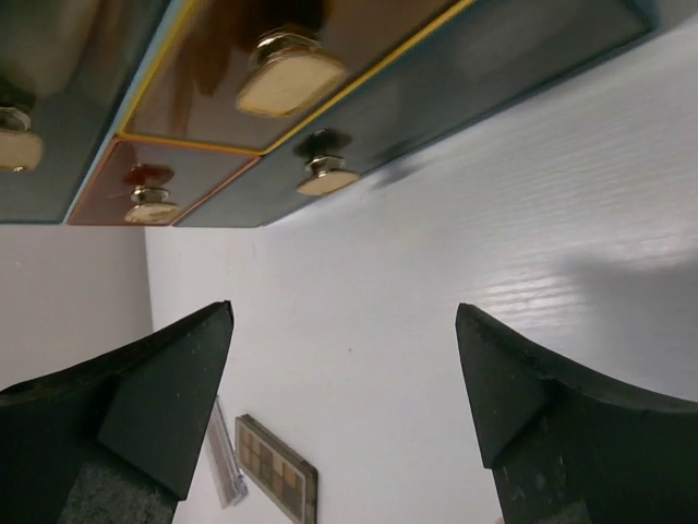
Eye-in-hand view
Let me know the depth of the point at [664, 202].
Approx. 17 cm

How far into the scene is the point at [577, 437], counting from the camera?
Approx. 7 cm

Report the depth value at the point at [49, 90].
Approx. 14 cm

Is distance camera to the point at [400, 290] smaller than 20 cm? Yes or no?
No

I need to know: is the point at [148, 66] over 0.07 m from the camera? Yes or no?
Yes

